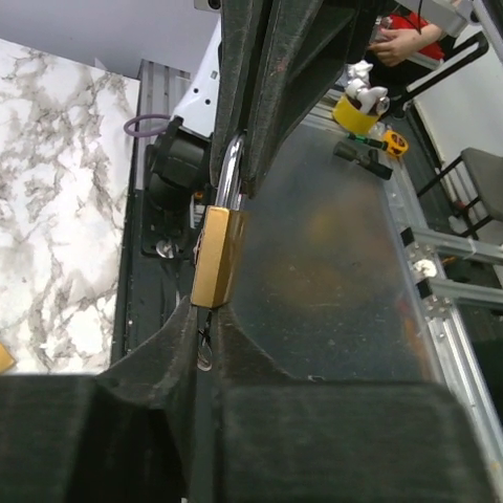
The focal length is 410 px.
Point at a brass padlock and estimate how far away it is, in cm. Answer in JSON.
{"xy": [220, 245], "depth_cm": 12.4}
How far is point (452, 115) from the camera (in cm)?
255.7
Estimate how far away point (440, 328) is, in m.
0.706
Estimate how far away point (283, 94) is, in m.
0.131
